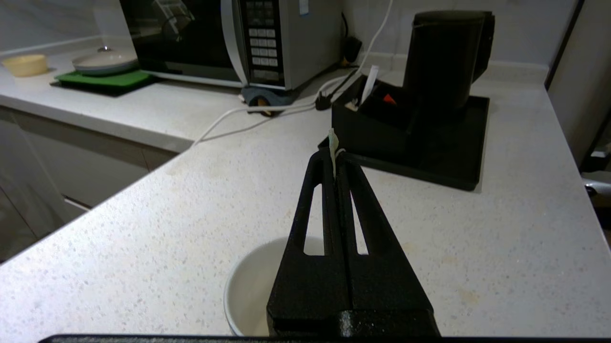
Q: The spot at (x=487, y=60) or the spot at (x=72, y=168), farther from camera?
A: Looks like the spot at (x=72, y=168).
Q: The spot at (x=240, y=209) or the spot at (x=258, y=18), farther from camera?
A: Looks like the spot at (x=258, y=18).
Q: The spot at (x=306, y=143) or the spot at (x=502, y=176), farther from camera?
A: Looks like the spot at (x=306, y=143).
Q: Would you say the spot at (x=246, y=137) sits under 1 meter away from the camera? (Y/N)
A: Y.
